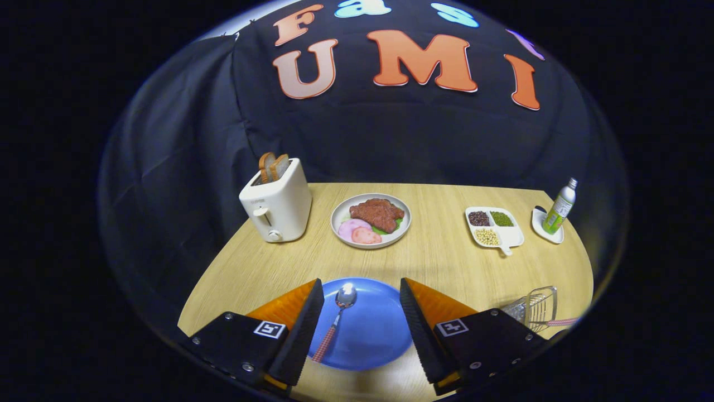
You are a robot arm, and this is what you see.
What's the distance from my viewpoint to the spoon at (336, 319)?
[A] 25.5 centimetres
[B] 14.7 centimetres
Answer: A
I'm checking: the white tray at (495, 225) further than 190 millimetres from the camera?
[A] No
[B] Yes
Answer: B
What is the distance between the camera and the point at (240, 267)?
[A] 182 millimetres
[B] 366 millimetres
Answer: B
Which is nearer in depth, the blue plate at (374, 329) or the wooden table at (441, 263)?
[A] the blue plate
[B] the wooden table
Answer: A
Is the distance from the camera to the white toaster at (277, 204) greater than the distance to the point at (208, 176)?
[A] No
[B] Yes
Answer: A
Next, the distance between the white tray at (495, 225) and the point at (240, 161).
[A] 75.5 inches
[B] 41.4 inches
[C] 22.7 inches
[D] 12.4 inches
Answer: B
